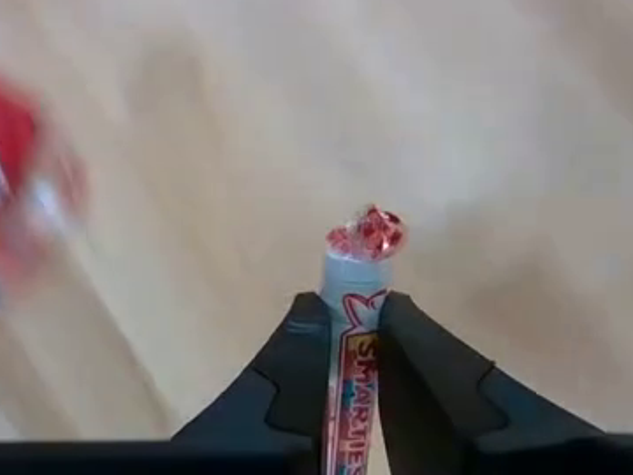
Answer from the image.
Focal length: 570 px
Question: Depth-wise, which is further back, the spot at (122,62) or the spot at (278,412)?
Answer: The more distant is the spot at (122,62).

Question: Tell me how far into the scene the spot at (74,350) sits, measured from the camera.
Answer: It's 22.1 centimeters away.

Question: Distance between the spot at (243,386) and the spot at (183,164) please
Answer: Roughly 14.2 centimeters in a straight line.

Question: Depth to the spot at (74,426), please.
Answer: I'd say 22.4 centimeters.

Question: The spot at (417,204) — depth?
Answer: Roughly 17.5 centimeters from the viewpoint.

Question: Quick one: depth of the spot at (183,164)?
Answer: Approximately 20.0 centimeters.

Question: Compute the depth of the spot at (243,386) in camera coordinates.
Answer: Around 7.0 centimeters.

Question: Quick check: how far is the spot at (122,62) from the spot at (417,204)?
Answer: Just about 11.8 centimeters.

